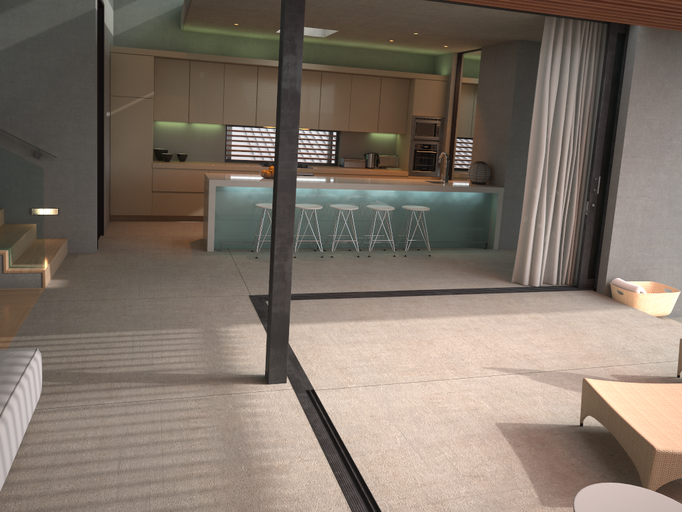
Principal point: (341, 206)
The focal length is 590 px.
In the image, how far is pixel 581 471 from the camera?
121 inches

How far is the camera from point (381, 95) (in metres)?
10.0

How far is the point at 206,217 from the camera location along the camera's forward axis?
7541 mm

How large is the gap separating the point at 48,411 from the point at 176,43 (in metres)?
7.14

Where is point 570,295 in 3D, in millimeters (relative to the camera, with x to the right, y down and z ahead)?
(2503, 964, 6419)

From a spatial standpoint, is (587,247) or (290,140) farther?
(587,247)

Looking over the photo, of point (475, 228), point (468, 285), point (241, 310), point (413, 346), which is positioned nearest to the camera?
point (413, 346)

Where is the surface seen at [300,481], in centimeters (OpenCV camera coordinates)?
(-19, 131, 281)

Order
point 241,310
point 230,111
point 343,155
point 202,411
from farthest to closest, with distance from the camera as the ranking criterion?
1. point 343,155
2. point 230,111
3. point 241,310
4. point 202,411

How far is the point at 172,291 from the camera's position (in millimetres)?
5639

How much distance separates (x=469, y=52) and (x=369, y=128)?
2049 mm

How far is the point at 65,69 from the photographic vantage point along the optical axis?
6.53 metres

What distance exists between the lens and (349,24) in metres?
7.67

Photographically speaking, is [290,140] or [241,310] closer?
[290,140]

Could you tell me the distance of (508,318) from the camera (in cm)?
550

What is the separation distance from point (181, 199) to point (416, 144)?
13.2 ft

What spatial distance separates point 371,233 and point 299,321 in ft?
9.01

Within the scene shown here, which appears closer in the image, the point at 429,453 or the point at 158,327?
the point at 429,453

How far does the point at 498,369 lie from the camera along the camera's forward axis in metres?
4.32

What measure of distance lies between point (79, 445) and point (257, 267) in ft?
12.3

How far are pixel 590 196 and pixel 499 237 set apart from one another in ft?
7.02

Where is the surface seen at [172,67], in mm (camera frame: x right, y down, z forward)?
(-2576, -2117, 8979)

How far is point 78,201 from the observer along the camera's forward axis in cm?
678
